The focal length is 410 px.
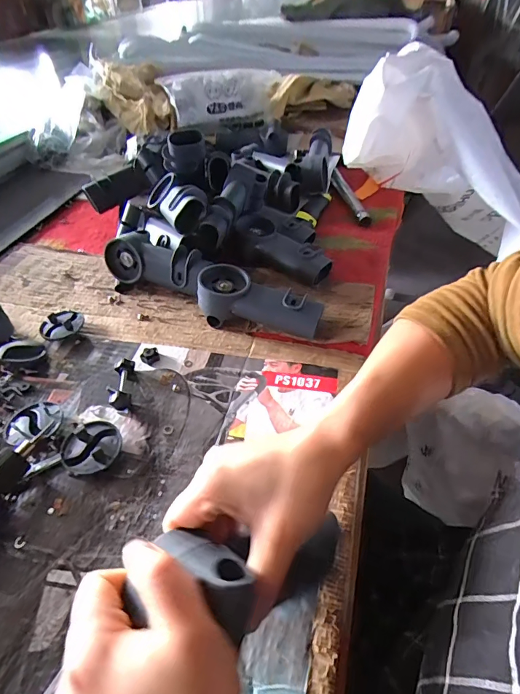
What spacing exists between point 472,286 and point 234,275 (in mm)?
305

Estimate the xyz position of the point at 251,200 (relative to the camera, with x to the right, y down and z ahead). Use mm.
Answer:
(-13, -230, 651)

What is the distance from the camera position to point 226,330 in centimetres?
53.9

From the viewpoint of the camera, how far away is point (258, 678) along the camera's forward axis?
284 mm

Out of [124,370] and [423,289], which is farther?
[423,289]

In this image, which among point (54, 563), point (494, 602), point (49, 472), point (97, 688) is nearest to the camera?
point (97, 688)

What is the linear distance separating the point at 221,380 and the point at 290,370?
8.3cm

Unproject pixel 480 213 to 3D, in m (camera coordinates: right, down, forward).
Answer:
(0.476, -0.287, 0.891)

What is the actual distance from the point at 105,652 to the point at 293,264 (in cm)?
50.9

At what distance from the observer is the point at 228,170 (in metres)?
0.637

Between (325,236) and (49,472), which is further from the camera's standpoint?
(325,236)

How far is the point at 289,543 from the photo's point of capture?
0.221 m

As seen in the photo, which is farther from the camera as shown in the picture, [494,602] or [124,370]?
[124,370]

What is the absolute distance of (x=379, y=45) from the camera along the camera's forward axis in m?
1.420

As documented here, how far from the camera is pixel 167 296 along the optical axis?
593 millimetres

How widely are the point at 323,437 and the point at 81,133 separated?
3.487 feet

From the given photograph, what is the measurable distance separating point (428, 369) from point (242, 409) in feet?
0.713

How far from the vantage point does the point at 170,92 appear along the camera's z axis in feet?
3.044

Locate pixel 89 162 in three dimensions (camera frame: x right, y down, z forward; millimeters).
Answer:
(-409, -442, 988)

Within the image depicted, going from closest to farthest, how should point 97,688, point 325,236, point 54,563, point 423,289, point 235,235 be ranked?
point 97,688, point 54,563, point 235,235, point 325,236, point 423,289

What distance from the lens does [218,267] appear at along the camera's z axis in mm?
541

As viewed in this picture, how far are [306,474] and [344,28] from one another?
59.45 inches

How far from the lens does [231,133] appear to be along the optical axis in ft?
3.000
